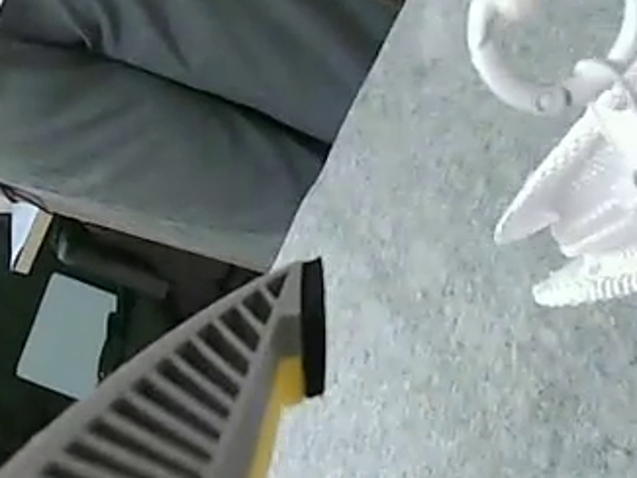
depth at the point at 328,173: 0.595 m
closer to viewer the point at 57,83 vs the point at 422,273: The point at 422,273
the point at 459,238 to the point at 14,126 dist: 0.571 m
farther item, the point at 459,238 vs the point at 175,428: The point at 459,238
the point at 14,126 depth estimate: 0.868 m
